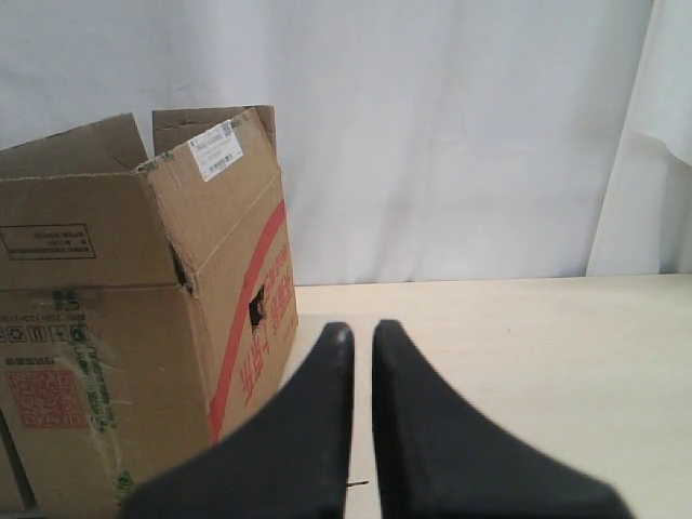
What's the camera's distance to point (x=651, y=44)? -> 63.4 centimeters
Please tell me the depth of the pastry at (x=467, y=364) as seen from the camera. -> No pastry in view
